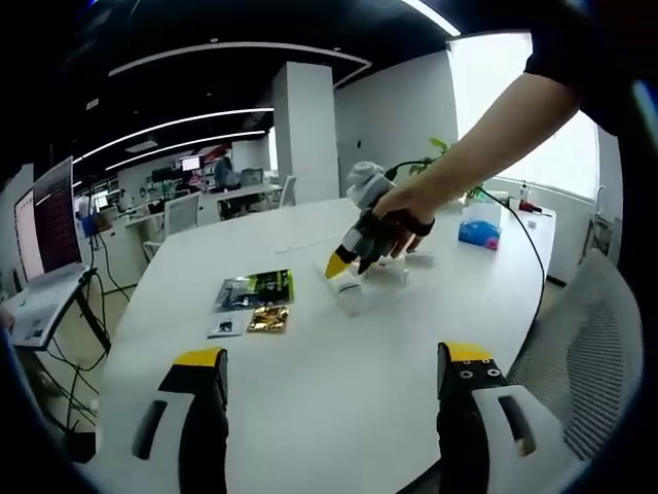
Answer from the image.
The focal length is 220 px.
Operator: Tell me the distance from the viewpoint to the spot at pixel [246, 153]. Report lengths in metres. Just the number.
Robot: 5.37
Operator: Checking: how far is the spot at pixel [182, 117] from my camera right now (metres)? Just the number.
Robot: 3.40
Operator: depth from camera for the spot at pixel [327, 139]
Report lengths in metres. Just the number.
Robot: 2.91
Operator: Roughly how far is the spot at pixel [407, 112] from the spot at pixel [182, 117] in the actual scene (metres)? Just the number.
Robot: 4.69
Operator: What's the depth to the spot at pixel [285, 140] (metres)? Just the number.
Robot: 2.80
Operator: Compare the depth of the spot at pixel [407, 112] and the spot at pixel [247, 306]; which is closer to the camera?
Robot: spot at pixel [247, 306]
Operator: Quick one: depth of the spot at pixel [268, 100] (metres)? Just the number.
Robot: 4.10
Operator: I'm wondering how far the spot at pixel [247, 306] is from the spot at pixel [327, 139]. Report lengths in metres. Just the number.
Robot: 3.04
